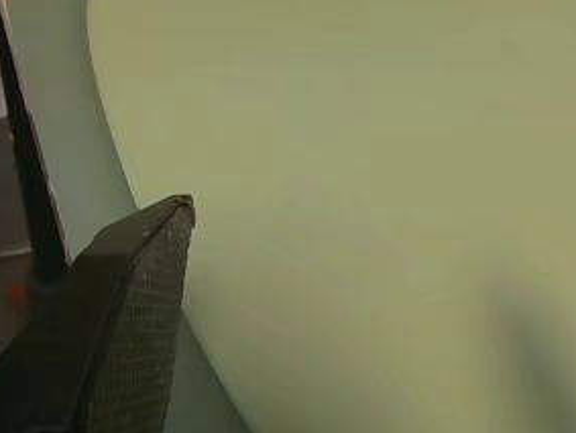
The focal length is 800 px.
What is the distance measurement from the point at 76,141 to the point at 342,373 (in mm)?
87

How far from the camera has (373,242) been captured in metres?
0.189

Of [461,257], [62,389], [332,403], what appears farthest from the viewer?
[461,257]

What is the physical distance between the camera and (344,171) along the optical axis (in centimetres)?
20.4

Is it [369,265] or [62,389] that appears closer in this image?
[62,389]

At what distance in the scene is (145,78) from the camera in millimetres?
219

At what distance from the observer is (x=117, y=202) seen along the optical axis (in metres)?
0.187

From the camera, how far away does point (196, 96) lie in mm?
217

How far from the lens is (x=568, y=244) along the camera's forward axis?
195mm

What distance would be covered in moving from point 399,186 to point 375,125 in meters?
0.024

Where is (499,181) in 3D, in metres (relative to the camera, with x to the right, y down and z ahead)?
(0.056, -0.009, 0.208)

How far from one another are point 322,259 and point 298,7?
105 millimetres

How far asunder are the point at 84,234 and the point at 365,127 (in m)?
0.081

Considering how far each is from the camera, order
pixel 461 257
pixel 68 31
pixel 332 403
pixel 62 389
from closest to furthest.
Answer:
pixel 62 389 < pixel 332 403 < pixel 461 257 < pixel 68 31

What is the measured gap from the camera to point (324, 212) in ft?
0.635

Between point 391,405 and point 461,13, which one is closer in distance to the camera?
point 391,405

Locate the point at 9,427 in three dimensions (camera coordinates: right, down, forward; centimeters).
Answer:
(-2.7, 2.0, 8.1)

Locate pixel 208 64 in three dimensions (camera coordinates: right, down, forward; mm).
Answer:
(-22, -43, 228)

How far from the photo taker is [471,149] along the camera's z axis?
216mm

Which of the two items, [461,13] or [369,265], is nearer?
[369,265]

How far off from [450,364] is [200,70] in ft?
0.359

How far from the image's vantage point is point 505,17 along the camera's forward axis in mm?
266

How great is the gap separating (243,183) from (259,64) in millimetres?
51
